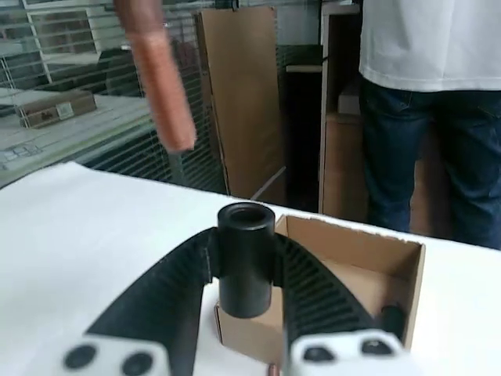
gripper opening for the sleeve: 0.020 m
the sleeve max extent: 0.046 m
